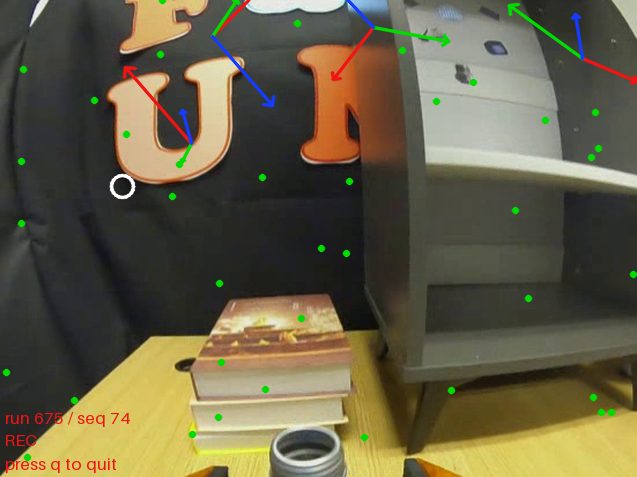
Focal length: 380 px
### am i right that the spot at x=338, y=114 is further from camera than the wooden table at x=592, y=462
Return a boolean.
True

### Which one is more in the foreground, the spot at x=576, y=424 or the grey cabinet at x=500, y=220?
The spot at x=576, y=424.

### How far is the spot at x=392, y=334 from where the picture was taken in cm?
35.7 cm.

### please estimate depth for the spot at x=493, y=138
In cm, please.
57.3 cm.

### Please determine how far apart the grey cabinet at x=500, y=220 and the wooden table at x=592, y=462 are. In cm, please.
43.9 cm.

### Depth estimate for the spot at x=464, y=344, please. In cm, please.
32.6 cm.

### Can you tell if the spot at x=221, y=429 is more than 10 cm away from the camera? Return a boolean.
True

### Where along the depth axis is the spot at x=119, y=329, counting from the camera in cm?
87.8 cm.

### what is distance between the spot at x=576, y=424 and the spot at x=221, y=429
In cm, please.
43.6 cm.

